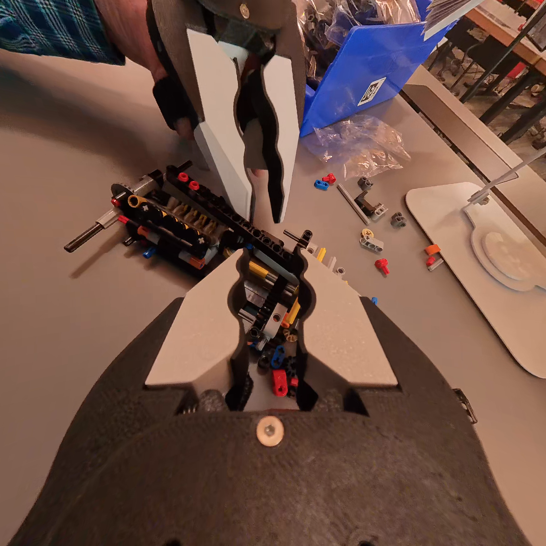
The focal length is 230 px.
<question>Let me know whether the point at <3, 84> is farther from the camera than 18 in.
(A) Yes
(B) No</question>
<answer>B</answer>
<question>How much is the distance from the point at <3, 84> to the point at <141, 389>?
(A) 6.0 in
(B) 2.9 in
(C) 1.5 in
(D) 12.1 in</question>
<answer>D</answer>
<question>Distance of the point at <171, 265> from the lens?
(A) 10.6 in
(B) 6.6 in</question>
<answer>B</answer>
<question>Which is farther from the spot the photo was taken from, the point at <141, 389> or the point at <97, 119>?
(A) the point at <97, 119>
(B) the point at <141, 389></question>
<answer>A</answer>
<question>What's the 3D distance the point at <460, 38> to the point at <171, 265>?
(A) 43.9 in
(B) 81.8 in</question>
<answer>B</answer>
